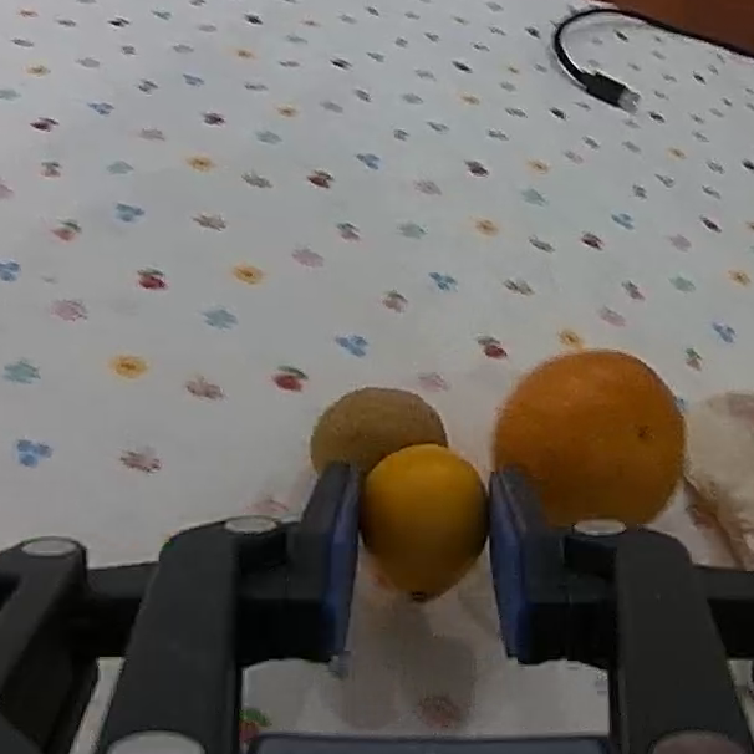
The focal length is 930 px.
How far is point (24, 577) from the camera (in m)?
0.085
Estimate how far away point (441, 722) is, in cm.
15.2
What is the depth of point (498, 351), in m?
0.241
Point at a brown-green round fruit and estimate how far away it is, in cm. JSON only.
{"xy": [372, 422], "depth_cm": 18.2}
